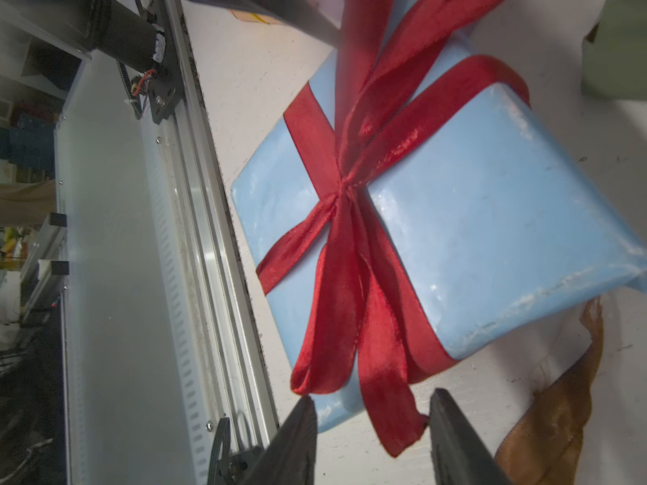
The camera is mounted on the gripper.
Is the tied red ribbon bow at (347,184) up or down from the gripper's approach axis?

Up

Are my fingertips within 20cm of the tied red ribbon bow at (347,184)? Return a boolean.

True

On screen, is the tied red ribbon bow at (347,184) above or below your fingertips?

Above

